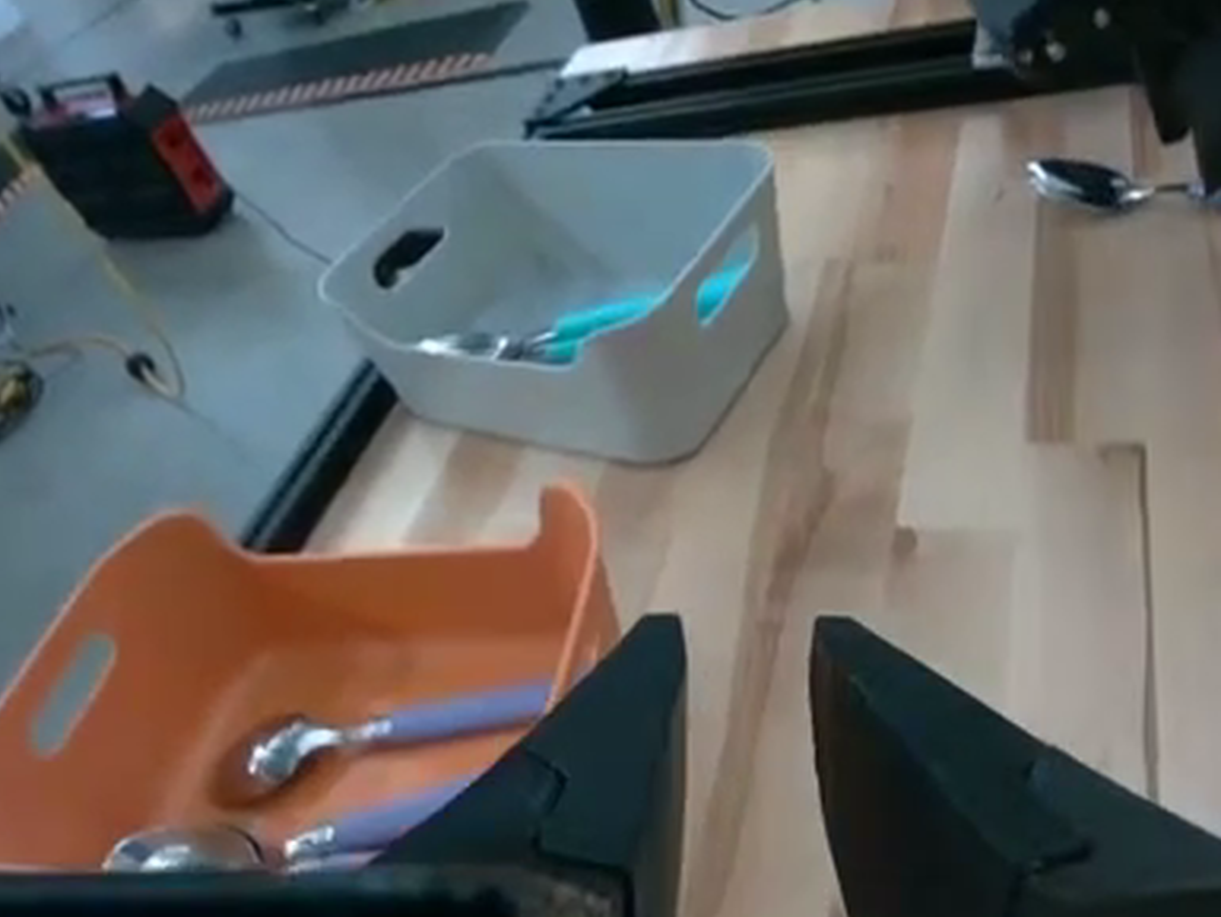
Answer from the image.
**Question:** Between the grey bin seen at column 585, row 296 and the orange bin seen at column 236, row 696, which is at greater depth?
**Answer:** grey bin

**Question:** Could you tell me how far apart the grey bin seen at column 585, row 296 and the orange bin seen at column 236, row 696 really are? Give it in inches. Round it. Number only.
**Answer:** 11

**Question:** Teleop here, how wide is the grey bin seen at column 585, row 296 so I can set the jaws? Give it in inches. Round it. Number only.
**Answer:** 9

